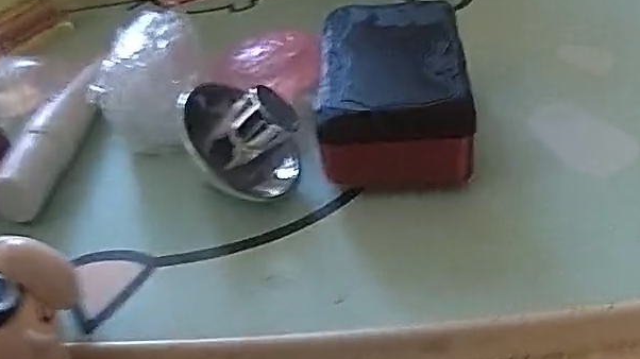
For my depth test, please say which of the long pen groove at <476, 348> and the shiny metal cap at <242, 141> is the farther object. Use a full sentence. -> Between the long pen groove at <476, 348> and the shiny metal cap at <242, 141>, the more distant from the lens is the shiny metal cap.
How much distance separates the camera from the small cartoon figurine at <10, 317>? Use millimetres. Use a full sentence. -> The depth of the small cartoon figurine at <10, 317> is 116 mm.
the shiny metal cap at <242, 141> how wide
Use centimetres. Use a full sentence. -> The real-world width of the shiny metal cap at <242, 141> is close to 3.0 cm.
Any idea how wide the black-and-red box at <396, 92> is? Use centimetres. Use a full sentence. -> The real width of the black-and-red box at <396, 92> is roughly 3.8 cm.
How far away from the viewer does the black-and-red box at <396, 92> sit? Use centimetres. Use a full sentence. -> The black-and-red box at <396, 92> is at a depth of 15.8 cm.
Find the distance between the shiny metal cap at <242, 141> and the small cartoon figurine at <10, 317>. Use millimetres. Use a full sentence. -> The vector from the shiny metal cap at <242, 141> to the small cartoon figurine at <10, 317> has a length of 73 mm.
